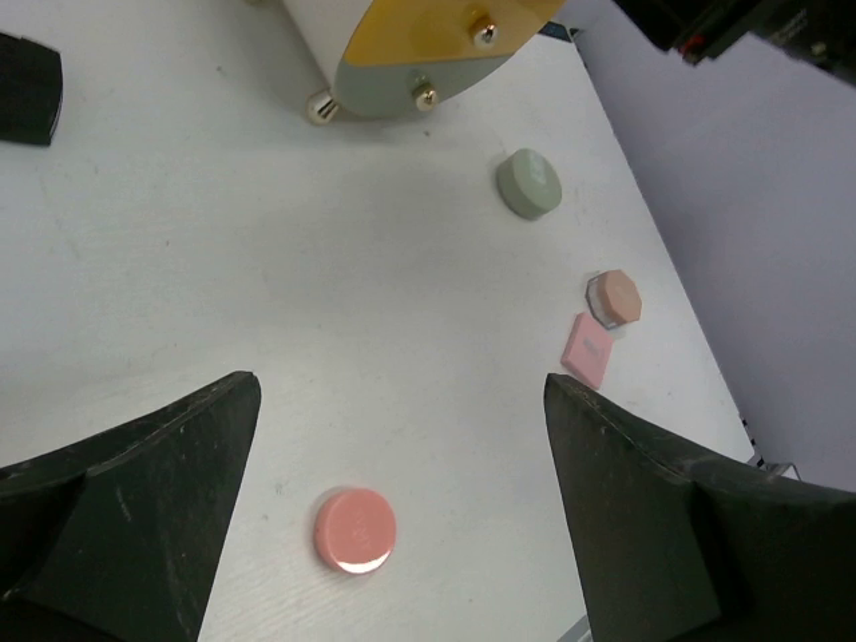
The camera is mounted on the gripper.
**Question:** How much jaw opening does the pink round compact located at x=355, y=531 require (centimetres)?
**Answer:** Close to 5.9 centimetres.

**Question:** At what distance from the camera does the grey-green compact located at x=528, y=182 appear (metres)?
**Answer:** 0.567 metres or so.

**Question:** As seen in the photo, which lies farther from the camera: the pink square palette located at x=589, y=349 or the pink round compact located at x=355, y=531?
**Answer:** The pink square palette is deeper.

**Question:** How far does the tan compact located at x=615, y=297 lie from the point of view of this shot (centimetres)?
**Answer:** Looks like 59.2 centimetres.

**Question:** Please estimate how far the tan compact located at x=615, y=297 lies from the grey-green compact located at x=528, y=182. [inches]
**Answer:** Around 6.4 inches.

